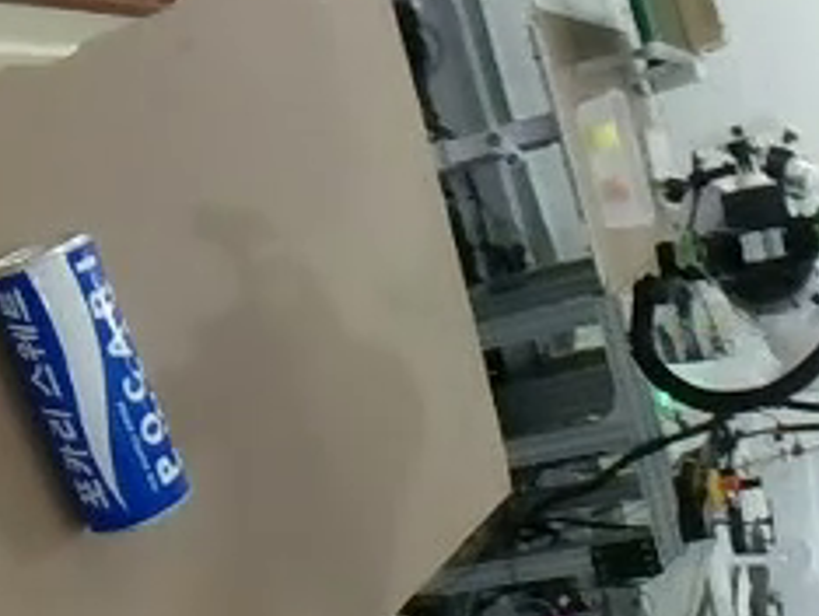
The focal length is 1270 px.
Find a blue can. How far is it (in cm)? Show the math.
Location: (54, 302)
Endpoints: (31, 250), (139, 523)
Apparent size = √((139 - 31)² + (523 - 250)²) = 294 px
Real size ≈ 13.3 cm
Distance = focal length × real size / apparent size = 1270 × 13.3 / 294 = 57.5 cm
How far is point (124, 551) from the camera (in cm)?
62.1
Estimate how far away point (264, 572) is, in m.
0.742
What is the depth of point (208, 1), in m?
0.808
